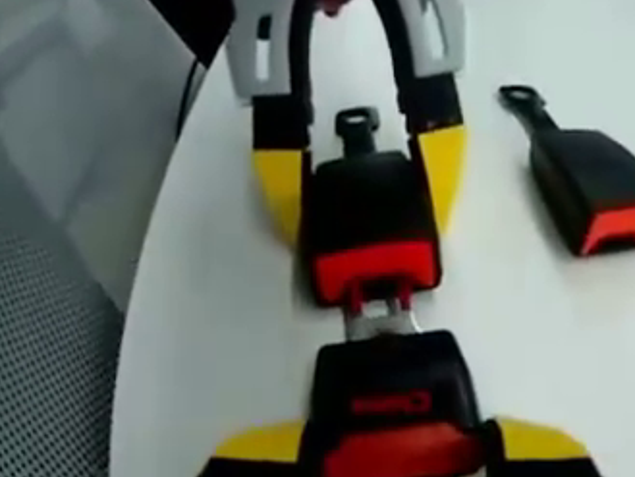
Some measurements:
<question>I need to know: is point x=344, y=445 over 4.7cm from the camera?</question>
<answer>Yes</answer>
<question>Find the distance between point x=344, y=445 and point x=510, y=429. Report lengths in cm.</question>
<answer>4.5</answer>
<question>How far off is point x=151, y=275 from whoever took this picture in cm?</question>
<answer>19.9</answer>
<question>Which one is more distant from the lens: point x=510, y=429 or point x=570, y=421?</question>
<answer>point x=570, y=421</answer>
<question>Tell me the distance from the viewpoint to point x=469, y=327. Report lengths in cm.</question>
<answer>14.5</answer>
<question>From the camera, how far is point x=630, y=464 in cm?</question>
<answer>9.2</answer>
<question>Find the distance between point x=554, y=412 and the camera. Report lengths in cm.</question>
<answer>11.4</answer>
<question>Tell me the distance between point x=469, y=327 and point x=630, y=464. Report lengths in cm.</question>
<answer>8.2</answer>
